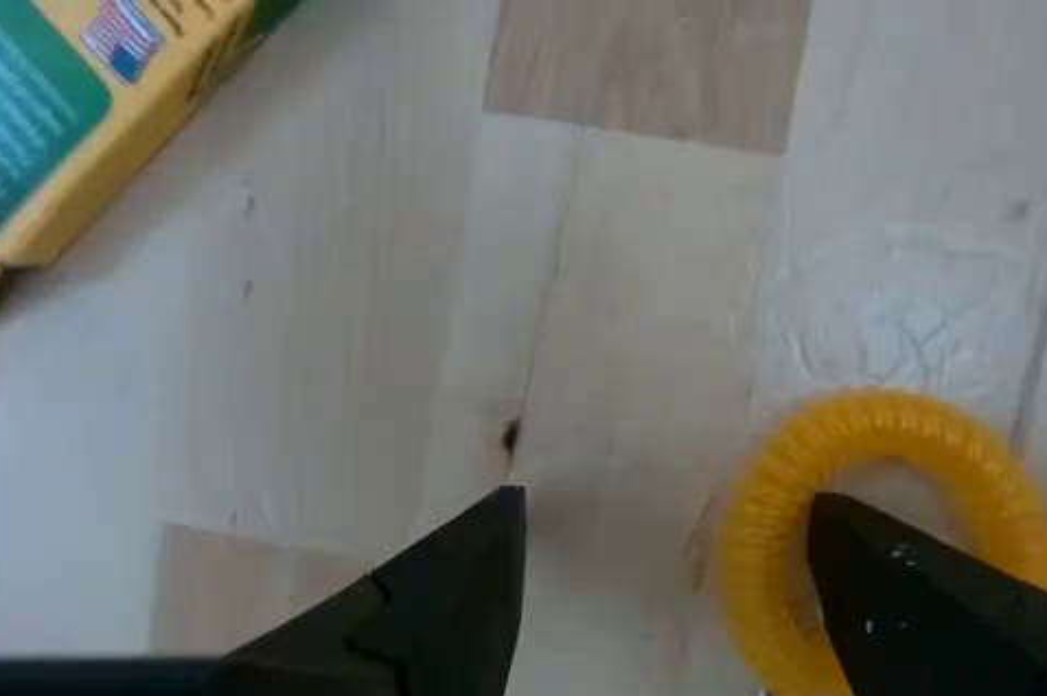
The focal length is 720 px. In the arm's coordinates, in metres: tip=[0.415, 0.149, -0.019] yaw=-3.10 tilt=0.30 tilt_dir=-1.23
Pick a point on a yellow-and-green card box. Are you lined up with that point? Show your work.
Yellow-and-green card box: at (58, 86)
Going straight down, the gripper lands at: (674, 516)
Gap right in the image ≈ -0.086 m
Gap up in the image ≈ 0.062 m
Image right, in the arm's axes = (cos(yaw), sin(yaw)) = (cos(-3.10), sin(-3.10)) = (-0.999, -0.042)
Image up, in the arm's axes = (-sin(yaw), cos(yaw)) = (0.042, -0.999)
Move = gap right × image right + gap up × image up = -0.086 × (-0.999, -0.042) + 0.062 × (0.042, -0.999) = (0.089, -0.058) m
Goal = tip + move = (0.415, 0.149) + (0.089, -0.058) = (0.504, 0.091) m
Length of the move = √(0.089² + (-0.058)²) = 0.106 m
Lined up (within 0.02 m)? 0.106 ≥ 0.02, so no
